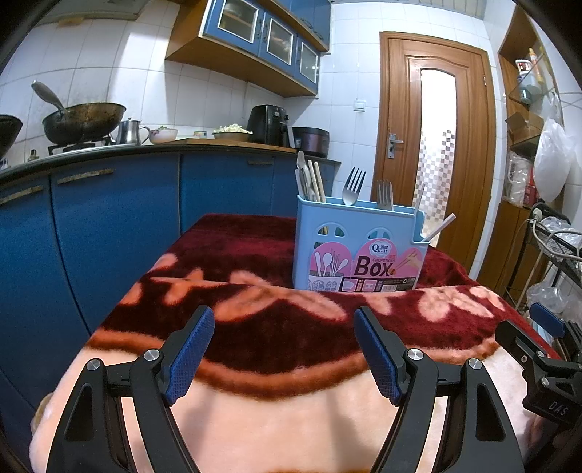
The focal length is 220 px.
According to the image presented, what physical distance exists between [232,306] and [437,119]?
164.3 cm

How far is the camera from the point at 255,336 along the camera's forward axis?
0.19 meters

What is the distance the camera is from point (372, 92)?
122.9 centimetres

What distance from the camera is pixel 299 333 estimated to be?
198mm

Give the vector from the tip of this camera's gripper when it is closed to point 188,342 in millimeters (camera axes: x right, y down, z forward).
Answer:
(-40, 3, -50)

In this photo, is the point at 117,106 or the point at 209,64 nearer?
the point at 117,106

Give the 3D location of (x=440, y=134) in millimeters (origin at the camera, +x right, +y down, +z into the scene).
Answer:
(1028, -760, 1086)

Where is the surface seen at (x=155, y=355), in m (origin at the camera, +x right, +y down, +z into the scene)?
(-0.049, 0.040, 0.068)

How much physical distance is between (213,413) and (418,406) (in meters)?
0.13

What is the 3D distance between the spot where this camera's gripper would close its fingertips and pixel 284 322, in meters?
0.09

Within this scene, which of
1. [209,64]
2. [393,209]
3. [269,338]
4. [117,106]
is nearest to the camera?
[269,338]

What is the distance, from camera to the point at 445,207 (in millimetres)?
1222

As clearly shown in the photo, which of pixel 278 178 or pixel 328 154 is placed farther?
pixel 328 154

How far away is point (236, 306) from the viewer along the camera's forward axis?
0.23 m

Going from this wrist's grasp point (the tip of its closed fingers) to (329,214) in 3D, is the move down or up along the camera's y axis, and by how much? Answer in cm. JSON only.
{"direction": "up", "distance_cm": 7.3}

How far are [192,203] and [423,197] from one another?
1400mm

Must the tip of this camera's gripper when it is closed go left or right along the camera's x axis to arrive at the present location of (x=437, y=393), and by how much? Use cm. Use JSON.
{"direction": "right", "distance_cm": 5.7}

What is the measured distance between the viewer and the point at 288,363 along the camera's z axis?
165 millimetres

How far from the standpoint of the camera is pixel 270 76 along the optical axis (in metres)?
1.12

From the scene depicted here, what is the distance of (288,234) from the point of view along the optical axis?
0.46 metres

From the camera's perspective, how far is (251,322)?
206mm

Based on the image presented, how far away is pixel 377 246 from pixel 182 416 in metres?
0.26

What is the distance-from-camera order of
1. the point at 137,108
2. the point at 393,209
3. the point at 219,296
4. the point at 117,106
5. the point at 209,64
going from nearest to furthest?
the point at 219,296 → the point at 393,209 → the point at 117,106 → the point at 137,108 → the point at 209,64

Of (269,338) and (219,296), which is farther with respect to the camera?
(219,296)

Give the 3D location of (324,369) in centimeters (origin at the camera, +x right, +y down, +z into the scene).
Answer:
(3.1, 9.7, 16.0)

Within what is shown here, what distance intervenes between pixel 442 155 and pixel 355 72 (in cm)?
86.7

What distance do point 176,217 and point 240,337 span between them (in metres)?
0.54
